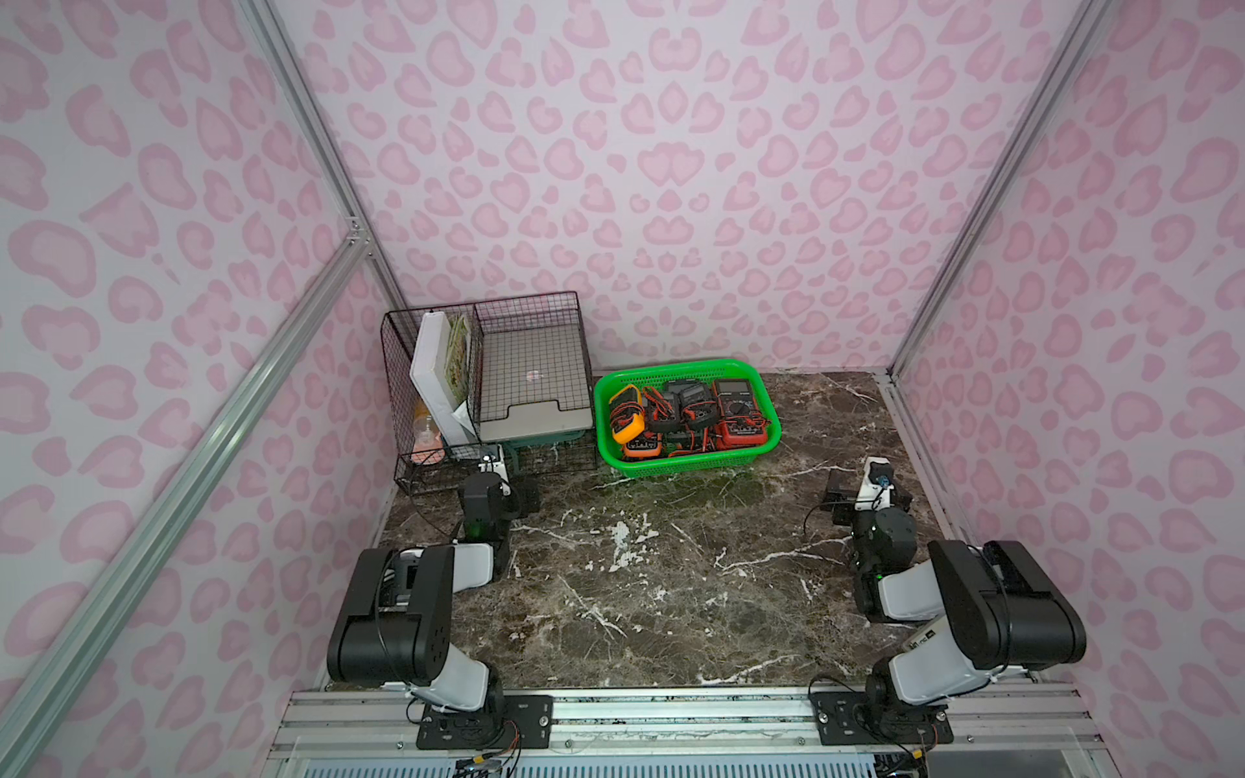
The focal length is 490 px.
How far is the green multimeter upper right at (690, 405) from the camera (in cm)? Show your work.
Physical size ≈ 11.1 cm
Edge pixels: (663, 405), (717, 405)
Size in pixels = 717 - 663 = 54 px
Depth = focal length · physical size / size in pixels = 490 · 11.1 / 54 = 100.7 cm
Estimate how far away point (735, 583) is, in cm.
89.0
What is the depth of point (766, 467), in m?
1.054
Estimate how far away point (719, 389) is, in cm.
106.9
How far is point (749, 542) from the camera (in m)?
0.942
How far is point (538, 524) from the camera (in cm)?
97.4
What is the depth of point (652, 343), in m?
1.210
